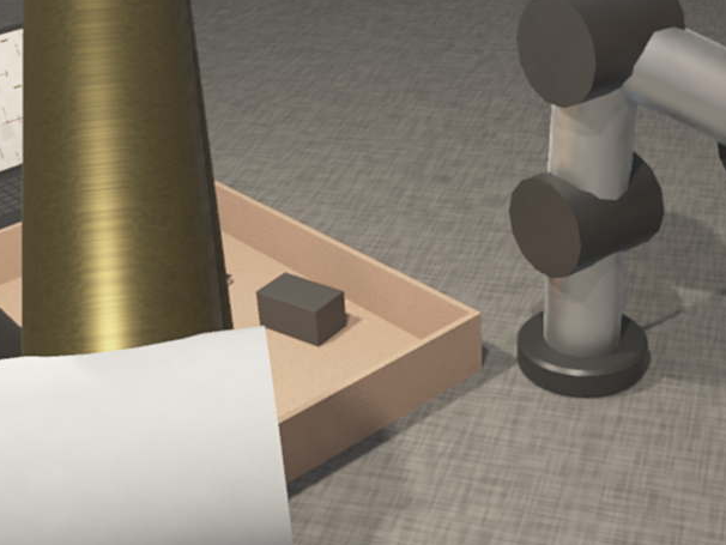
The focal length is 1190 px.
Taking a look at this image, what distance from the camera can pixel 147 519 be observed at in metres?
0.318

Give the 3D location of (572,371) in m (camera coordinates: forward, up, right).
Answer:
(1.268, -0.106, 0.223)

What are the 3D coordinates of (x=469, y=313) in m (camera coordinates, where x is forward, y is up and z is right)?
(1.308, -0.045, 0.117)

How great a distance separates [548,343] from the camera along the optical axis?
1.314 meters

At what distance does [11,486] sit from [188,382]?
0.054m

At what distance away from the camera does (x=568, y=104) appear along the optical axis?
44.29 inches

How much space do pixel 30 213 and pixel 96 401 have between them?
9.2cm

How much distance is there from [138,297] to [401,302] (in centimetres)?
104.6

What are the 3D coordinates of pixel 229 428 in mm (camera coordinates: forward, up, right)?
(323, -42, -36)

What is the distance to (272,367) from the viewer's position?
1.366 metres

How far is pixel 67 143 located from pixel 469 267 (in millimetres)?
1175

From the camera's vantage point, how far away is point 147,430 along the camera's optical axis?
32.3cm

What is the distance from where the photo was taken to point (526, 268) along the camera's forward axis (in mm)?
1533

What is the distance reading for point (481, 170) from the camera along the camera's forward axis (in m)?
1.803

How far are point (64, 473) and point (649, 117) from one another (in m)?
1.740

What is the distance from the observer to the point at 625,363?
1274 millimetres

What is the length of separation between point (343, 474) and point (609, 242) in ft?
1.170

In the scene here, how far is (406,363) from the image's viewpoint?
1.249m
